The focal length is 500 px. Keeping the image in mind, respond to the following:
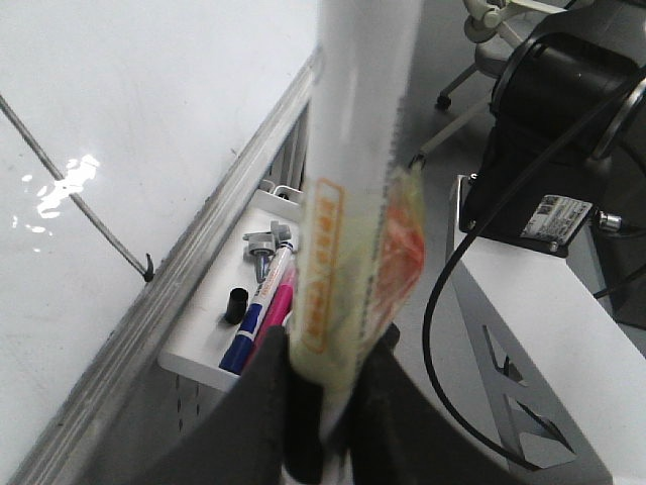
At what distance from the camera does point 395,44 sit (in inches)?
2.79

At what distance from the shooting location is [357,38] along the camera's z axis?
0.07m

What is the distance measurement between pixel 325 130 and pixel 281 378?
0.144ft

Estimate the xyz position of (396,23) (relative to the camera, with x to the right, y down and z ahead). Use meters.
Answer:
(0.010, -0.028, 0.070)

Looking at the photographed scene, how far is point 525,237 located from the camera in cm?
43.9

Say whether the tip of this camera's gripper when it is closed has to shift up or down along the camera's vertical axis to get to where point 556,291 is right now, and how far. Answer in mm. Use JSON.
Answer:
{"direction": "down", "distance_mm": 26}

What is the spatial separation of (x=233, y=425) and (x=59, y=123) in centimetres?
17.6

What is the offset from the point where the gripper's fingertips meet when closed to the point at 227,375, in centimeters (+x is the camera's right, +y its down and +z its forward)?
(-6.9, 7.8, 24.7)

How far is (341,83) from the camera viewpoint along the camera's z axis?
0.237 ft

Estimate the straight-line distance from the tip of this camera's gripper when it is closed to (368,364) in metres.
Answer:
0.03

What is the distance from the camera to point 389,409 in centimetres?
8.0

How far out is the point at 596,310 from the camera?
0.43m

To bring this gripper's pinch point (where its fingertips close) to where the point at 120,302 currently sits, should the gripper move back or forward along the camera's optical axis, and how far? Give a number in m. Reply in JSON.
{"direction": "forward", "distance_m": 0.088}

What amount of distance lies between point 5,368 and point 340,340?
0.13 m

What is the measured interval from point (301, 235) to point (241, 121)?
0.782 ft

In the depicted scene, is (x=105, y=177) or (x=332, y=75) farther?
(x=105, y=177)

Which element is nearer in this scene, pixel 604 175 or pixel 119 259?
pixel 119 259

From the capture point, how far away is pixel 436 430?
0.08 meters

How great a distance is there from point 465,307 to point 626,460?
167mm

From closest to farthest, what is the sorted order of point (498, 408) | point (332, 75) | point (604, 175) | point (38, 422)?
point (332, 75)
point (38, 422)
point (604, 175)
point (498, 408)

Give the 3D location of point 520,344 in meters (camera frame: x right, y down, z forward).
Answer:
(0.162, 0.100, 0.414)

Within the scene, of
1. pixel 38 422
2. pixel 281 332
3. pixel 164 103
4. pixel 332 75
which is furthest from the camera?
pixel 164 103

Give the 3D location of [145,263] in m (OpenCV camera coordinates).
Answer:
(-0.079, 0.018, 0.221)

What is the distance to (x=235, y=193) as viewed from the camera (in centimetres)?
28.0

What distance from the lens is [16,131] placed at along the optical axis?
0.19 metres

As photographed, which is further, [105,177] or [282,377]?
[105,177]

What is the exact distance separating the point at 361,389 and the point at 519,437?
0.45 metres
